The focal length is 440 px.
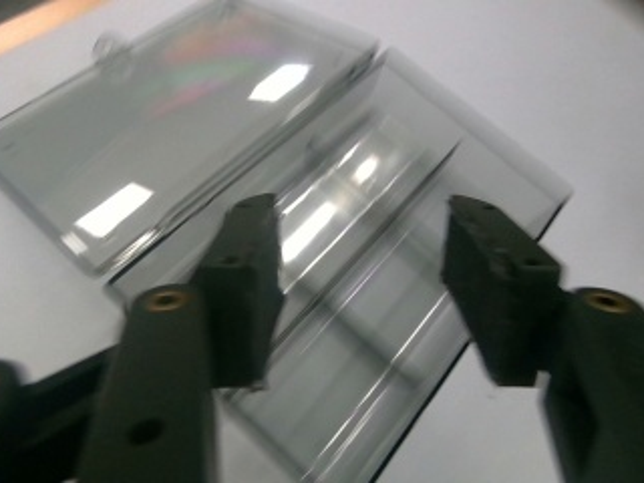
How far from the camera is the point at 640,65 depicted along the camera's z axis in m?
0.349

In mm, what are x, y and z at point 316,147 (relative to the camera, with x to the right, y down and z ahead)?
(-3, -55, 256)

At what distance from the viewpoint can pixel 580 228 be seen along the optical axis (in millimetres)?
273

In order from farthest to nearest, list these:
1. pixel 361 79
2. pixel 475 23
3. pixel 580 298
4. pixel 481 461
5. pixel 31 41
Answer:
pixel 475 23 > pixel 31 41 > pixel 361 79 > pixel 481 461 > pixel 580 298

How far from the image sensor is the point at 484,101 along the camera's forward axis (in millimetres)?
301

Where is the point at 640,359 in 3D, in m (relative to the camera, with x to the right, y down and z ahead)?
(0.045, 0.017, 0.060)

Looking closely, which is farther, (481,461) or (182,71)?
(182,71)

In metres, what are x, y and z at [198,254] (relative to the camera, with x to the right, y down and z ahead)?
(-0.062, 0.007, 0.220)

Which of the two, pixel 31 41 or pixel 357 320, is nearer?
pixel 357 320

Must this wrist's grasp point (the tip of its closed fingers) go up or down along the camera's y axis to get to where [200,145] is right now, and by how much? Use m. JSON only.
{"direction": "up", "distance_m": 0.056}

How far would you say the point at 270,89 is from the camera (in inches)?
10.71

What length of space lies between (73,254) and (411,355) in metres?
0.174

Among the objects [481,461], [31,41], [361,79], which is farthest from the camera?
[31,41]

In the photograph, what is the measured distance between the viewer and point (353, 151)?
0.262 meters

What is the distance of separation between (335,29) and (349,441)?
10.34 inches

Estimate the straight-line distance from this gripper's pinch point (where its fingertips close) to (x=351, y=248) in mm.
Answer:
126

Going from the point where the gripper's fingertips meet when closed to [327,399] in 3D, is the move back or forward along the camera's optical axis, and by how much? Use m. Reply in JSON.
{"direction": "forward", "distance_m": 0.095}

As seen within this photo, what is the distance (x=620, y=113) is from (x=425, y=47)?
157mm

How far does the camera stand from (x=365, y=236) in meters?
0.242

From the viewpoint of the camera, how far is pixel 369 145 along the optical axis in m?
0.266

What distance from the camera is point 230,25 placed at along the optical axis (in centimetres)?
28.9

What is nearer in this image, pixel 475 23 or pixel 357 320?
pixel 357 320

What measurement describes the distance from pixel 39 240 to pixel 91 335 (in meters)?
0.055

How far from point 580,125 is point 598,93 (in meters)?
0.042

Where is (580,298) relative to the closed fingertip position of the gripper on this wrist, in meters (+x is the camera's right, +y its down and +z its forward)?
(0.032, 0.008, -0.037)

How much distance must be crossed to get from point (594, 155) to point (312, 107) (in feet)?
0.698

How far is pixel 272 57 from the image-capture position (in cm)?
28.3
